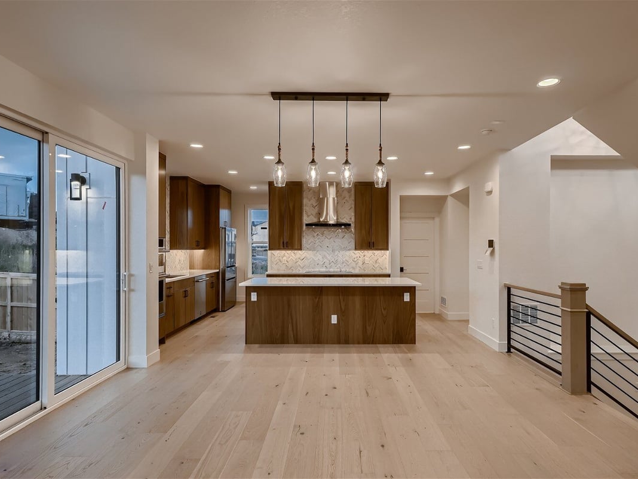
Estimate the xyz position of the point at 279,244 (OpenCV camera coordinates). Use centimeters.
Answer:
(-77, 11, 731)

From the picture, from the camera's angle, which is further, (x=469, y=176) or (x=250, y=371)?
(x=469, y=176)

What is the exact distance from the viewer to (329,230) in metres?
7.62

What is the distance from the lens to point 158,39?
7.44ft

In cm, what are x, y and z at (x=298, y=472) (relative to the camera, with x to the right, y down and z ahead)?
(-12, 138, 220)

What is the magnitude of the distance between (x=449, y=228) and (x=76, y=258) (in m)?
6.05

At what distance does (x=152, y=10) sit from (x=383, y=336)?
4.48 m

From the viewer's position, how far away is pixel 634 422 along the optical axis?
2865 millimetres

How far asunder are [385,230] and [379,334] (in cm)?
256

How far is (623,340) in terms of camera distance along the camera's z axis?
552cm

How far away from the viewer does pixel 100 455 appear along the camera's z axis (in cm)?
238

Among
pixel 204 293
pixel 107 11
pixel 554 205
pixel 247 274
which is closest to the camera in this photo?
pixel 107 11

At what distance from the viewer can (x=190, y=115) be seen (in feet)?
11.8

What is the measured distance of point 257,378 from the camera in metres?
3.79

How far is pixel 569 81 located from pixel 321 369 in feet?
11.4

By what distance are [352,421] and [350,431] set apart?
148 millimetres

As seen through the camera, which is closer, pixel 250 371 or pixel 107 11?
pixel 107 11

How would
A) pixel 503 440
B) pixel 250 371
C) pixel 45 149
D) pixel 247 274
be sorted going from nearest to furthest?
1. pixel 503 440
2. pixel 45 149
3. pixel 250 371
4. pixel 247 274

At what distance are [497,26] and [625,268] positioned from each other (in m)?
5.27

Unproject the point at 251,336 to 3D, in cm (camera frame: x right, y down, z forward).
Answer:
(-94, 135, 516)

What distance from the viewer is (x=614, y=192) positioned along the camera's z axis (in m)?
5.57

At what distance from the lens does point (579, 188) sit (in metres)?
5.59

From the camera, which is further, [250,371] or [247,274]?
[247,274]
